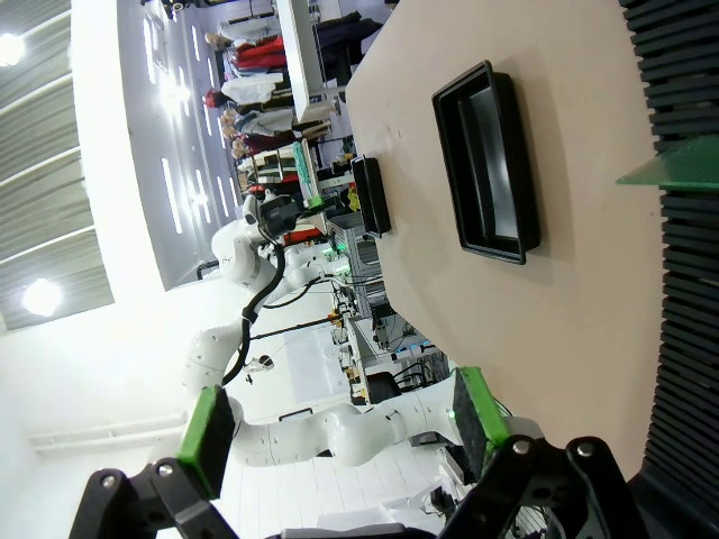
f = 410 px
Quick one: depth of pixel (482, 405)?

approx. 11 centimetres

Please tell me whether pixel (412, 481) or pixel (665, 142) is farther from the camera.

pixel (412, 481)

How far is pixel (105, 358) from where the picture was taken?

approx. 383 centimetres

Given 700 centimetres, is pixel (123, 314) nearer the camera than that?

yes

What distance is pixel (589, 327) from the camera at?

approx. 32 centimetres

